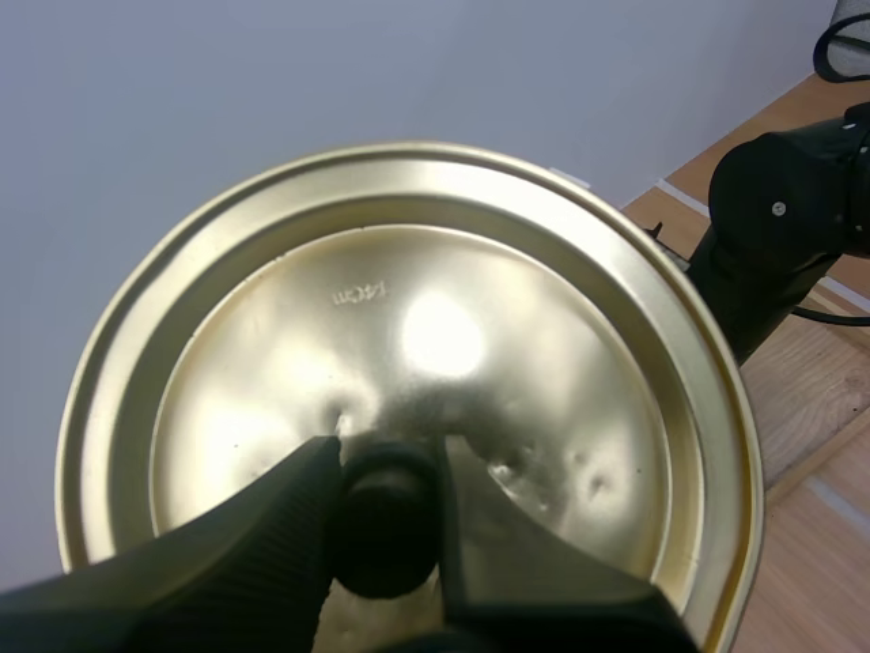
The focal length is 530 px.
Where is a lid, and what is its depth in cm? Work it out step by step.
Pixel: (435, 313)
Edges: (93, 335), (750, 418)
Apparent span = sqrt((750 - 93)**2 + (418 - 335)**2) = 662 px
Real span ~ 15.7 cm
Distance = focal length * real span / apparent span = 530 * 15.7 / 662 = 12.6 cm
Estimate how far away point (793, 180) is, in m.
0.234
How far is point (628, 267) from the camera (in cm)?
12.6
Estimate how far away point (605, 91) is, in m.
0.473
